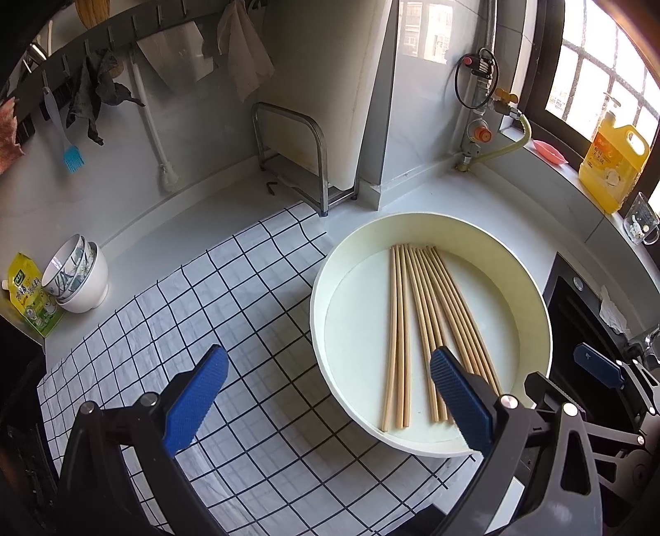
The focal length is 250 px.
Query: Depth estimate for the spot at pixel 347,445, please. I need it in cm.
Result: 22.9
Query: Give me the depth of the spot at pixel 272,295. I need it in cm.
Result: 33.3
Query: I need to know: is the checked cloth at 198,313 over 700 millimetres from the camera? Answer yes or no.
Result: No.
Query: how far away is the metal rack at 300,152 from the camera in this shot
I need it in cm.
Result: 36.7
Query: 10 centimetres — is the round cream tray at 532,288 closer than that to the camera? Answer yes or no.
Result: No.
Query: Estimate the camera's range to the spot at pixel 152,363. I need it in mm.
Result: 272
